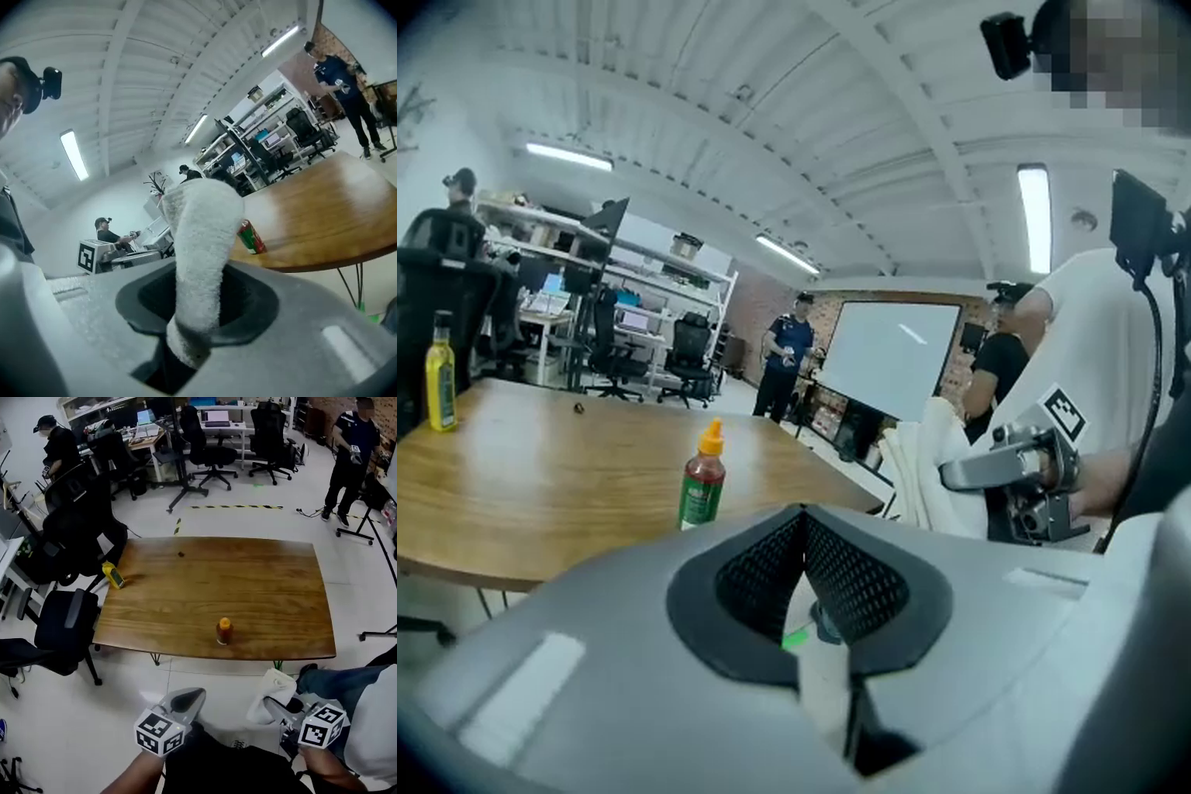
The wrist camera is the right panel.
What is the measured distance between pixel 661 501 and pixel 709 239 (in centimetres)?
456.8

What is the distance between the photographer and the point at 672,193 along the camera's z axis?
8.315 feet

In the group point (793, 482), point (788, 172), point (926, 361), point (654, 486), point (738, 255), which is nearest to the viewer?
point (654, 486)

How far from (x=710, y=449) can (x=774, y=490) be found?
26.2 cm

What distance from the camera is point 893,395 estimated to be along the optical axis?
1640 mm

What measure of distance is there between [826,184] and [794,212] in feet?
2.637

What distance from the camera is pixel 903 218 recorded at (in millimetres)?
2186

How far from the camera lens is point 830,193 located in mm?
2205

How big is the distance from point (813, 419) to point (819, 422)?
147 millimetres

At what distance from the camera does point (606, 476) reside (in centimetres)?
34.2

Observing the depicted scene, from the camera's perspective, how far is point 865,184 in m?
1.904

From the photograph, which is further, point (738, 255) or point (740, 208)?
point (738, 255)

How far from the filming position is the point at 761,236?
2950mm

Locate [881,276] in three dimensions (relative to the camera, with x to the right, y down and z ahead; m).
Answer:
(1.469, -2.038, 3.539)

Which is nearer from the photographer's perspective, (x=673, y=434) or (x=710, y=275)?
(x=673, y=434)

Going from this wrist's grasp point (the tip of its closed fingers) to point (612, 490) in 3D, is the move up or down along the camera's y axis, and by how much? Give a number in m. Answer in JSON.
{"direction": "down", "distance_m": 0.105}

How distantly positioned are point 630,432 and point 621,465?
151 millimetres

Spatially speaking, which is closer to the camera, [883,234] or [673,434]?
[673,434]

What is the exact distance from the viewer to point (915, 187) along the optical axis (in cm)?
165.0

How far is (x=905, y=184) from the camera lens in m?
1.680

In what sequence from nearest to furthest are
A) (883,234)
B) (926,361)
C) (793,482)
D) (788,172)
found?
(793,482)
(926,361)
(788,172)
(883,234)

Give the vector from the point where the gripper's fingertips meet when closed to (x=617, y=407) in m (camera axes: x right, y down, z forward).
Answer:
(-0.533, -0.019, 0.496)

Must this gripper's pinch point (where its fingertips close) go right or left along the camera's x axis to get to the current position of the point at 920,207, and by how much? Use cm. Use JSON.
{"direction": "right", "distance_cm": 130.5}

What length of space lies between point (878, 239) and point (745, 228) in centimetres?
220.2

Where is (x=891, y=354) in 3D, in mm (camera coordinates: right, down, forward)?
(756, -334, 1726)

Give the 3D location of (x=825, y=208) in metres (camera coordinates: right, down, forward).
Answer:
(0.367, -2.304, 2.374)

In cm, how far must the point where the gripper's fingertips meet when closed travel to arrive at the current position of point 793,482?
47.7
